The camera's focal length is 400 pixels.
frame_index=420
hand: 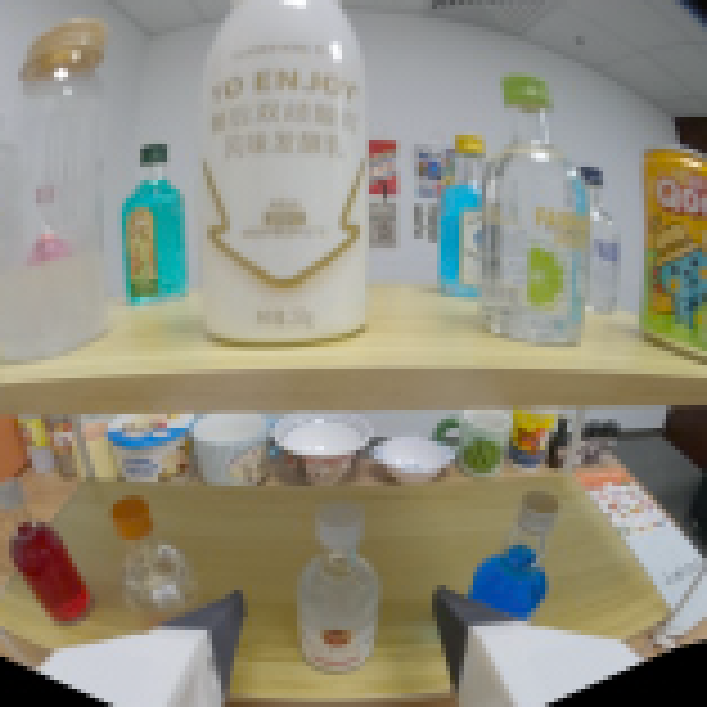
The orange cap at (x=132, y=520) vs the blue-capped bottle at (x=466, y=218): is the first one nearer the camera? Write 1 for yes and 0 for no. 1
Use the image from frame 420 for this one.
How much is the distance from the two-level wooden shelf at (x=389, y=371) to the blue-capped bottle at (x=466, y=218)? 14.4 centimeters
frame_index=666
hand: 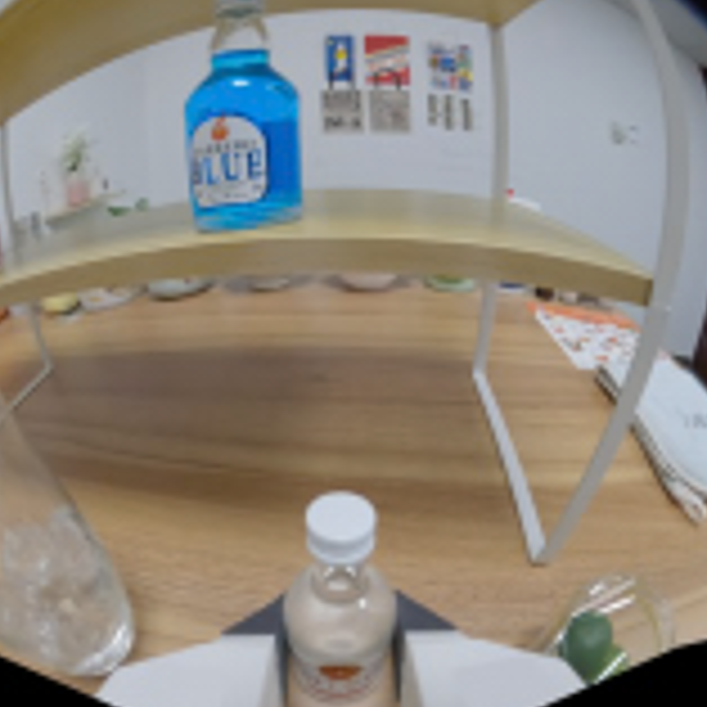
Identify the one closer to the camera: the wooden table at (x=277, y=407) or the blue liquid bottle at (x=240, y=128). the blue liquid bottle
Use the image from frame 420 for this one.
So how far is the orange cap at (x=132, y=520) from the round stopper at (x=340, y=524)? 8.6 centimeters
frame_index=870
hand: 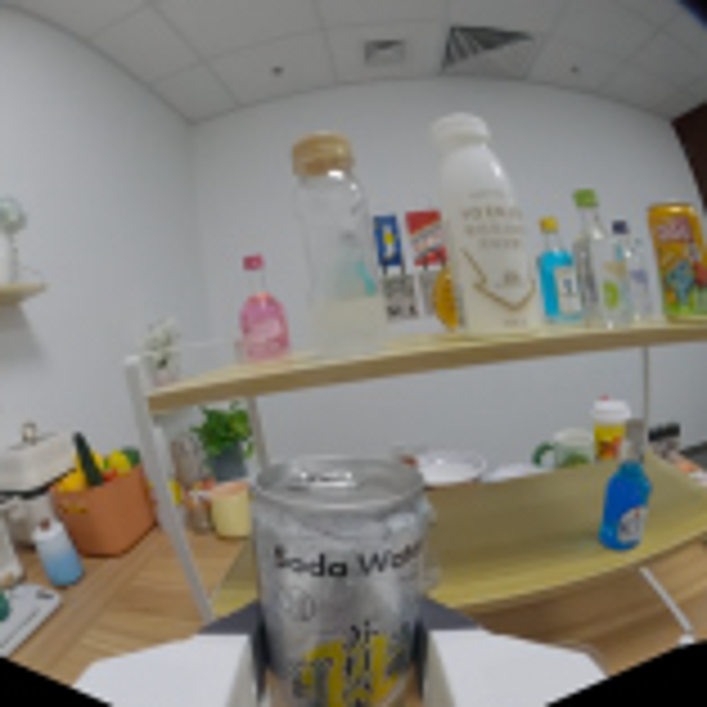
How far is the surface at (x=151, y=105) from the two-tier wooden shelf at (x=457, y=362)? 215.8 centimeters
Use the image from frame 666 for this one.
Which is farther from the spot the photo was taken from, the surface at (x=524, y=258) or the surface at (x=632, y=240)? the surface at (x=632, y=240)
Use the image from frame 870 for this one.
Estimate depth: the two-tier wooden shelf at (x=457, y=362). 20.1 centimeters
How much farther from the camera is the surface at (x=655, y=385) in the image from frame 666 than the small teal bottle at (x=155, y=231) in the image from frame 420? 11.5 centimeters
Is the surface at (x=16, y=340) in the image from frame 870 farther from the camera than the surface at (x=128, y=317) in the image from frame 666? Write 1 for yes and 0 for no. 1
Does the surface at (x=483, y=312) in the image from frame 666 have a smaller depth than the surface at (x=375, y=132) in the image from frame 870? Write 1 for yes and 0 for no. 1
